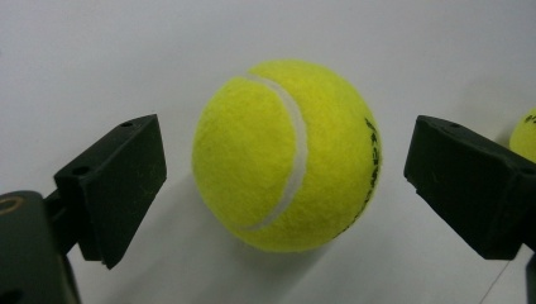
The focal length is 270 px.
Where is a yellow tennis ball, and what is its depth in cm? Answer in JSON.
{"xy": [286, 155], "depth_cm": 6.9}
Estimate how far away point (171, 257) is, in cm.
11.2
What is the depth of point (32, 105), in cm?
12.8
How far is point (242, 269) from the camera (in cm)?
11.4
